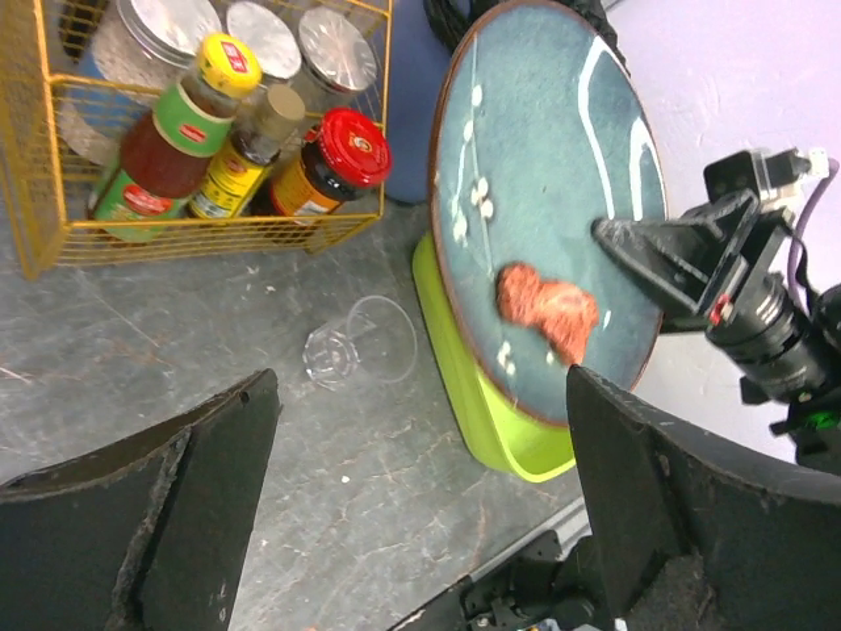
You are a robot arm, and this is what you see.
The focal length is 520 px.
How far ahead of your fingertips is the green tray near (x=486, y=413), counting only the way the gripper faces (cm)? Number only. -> 21.0
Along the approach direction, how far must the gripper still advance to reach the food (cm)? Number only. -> 8.5
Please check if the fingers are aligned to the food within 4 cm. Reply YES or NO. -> NO
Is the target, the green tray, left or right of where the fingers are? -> right
